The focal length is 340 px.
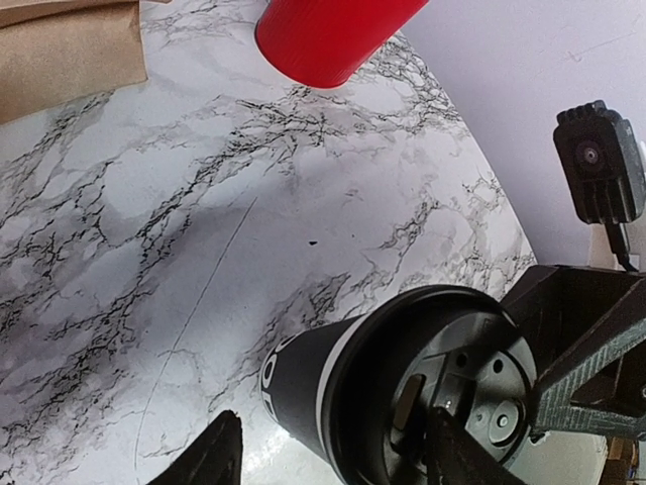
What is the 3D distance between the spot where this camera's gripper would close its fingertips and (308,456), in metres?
0.134

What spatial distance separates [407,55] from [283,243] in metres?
0.324

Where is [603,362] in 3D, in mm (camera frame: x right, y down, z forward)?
(87, 36, 80)

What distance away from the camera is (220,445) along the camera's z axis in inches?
2.95

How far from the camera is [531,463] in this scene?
33.3 centimetres

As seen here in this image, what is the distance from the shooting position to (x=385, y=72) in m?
0.348

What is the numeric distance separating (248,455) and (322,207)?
0.587ft

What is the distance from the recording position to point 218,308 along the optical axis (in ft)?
0.639

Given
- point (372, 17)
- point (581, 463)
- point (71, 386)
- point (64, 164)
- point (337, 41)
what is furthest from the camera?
point (581, 463)

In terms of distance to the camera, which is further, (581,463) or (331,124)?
(581,463)

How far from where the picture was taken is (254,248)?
0.712 feet

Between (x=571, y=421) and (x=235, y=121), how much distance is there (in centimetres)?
25.7

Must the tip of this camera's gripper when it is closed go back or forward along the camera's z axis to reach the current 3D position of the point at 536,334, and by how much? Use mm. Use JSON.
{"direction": "forward", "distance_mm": 49}

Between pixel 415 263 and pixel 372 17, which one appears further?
pixel 415 263

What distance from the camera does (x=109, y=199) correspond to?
0.568 feet

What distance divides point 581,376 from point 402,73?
38.2cm

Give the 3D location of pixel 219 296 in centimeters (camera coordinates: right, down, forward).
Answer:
(-6.6, 2.8, 19.7)

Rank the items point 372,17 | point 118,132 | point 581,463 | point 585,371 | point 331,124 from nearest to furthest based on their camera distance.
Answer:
1. point 585,371
2. point 118,132
3. point 372,17
4. point 331,124
5. point 581,463

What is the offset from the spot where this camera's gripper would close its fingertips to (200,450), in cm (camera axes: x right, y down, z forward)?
(-3.2, -0.5, -2.4)

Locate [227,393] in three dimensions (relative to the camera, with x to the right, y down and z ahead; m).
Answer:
(-0.060, 0.085, 0.183)

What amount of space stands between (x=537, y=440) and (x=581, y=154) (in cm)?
41.0

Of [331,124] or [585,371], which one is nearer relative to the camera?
[585,371]

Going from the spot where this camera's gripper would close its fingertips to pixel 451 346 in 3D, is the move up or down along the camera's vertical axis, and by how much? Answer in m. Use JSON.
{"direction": "up", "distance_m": 0.024}

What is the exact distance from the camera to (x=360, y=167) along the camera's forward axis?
28.6 centimetres

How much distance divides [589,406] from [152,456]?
20.8 centimetres

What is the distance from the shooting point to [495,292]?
1.151 feet

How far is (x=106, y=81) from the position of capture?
0.176 metres
